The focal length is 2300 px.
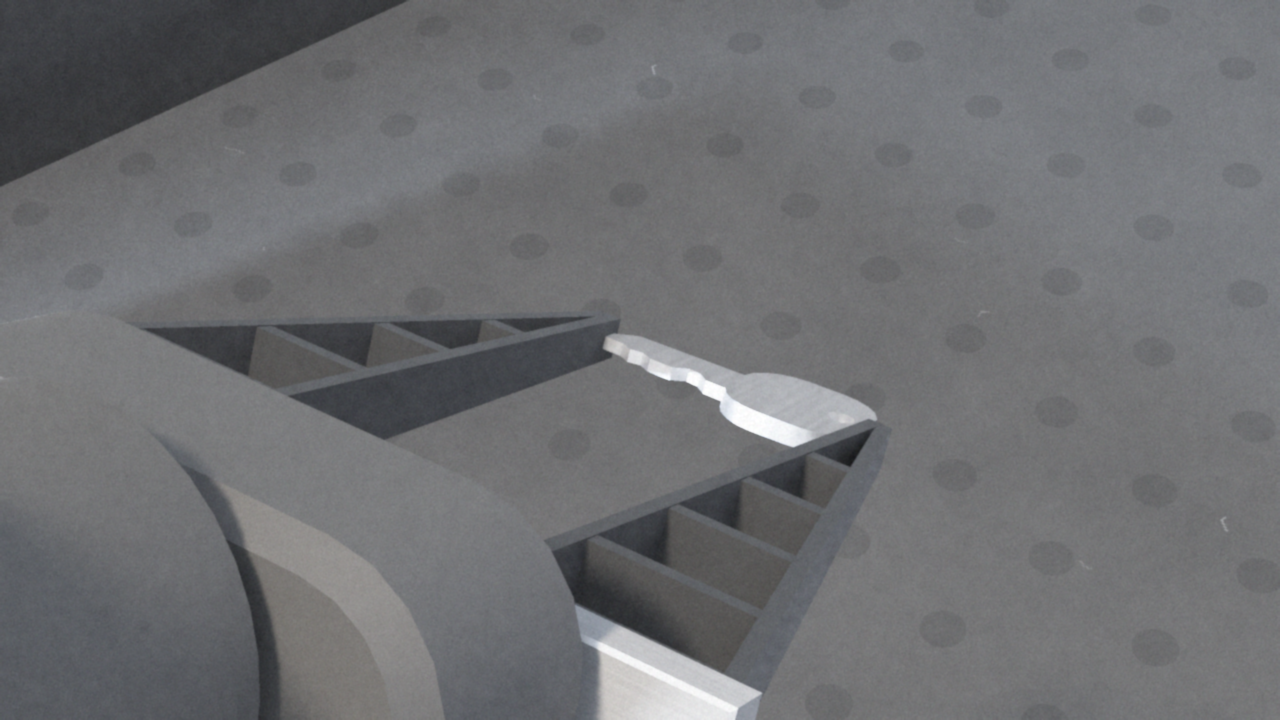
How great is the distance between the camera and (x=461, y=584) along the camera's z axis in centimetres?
20.7

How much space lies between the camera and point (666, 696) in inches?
8.62

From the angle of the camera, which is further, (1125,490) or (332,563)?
(1125,490)

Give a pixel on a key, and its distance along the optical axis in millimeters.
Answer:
(750,395), 322 millimeters

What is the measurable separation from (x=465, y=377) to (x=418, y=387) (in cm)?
1.1

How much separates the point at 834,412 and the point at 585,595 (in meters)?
0.081

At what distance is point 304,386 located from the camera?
27.5 cm

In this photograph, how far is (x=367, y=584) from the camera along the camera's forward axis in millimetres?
200

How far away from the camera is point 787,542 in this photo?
279 millimetres

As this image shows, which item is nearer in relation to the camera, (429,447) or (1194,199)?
(429,447)

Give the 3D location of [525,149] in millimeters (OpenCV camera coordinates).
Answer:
(-39, -71, 777)

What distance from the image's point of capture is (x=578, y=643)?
218mm

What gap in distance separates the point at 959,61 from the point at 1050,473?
19.4 centimetres

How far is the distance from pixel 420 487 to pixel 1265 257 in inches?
21.62

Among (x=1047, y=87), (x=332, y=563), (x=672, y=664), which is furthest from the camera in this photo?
(x=1047, y=87)

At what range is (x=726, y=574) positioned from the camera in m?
0.263

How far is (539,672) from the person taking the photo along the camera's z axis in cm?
21.2

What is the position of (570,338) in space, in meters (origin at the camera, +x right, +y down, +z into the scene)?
(-0.010, -0.003, 0.325)
